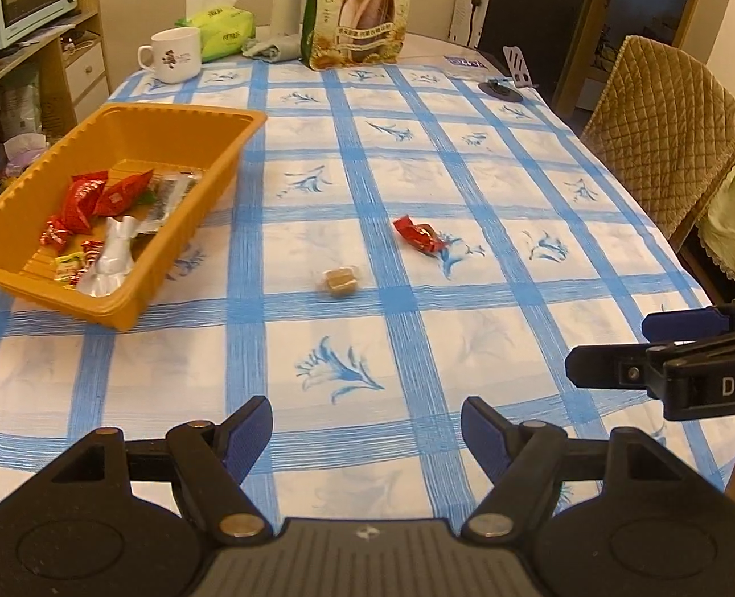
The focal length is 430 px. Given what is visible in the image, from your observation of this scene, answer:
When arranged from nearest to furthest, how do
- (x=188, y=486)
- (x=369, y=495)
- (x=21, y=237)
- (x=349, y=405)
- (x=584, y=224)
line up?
(x=188, y=486) → (x=369, y=495) → (x=349, y=405) → (x=21, y=237) → (x=584, y=224)

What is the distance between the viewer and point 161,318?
292 millimetres

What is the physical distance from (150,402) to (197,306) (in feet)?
0.28

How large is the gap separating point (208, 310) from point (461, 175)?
1.048 feet

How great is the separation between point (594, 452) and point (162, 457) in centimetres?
9.6

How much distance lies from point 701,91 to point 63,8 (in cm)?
175.3

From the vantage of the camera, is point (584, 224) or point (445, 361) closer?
point (445, 361)

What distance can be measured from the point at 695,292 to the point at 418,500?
41.8 cm

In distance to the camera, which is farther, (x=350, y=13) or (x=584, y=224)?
(x=350, y=13)

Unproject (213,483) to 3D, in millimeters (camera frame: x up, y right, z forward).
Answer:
(-34, -29, 70)

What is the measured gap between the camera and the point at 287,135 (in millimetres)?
484

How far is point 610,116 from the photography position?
0.90m

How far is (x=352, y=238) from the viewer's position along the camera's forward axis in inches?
14.65

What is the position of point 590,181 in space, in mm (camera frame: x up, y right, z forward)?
(164, 310, 518)

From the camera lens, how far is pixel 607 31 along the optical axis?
2850 mm

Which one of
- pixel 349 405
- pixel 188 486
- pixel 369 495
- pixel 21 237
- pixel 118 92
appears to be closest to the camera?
pixel 188 486

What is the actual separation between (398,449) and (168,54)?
0.65 m

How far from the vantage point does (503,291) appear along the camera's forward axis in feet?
1.16

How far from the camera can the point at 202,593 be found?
0.04 m

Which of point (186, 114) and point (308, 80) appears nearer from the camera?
point (186, 114)

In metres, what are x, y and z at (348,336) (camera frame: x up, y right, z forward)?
(-0.027, -0.014, 0.305)

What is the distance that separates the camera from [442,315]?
327 mm

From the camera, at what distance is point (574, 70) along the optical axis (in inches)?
90.38
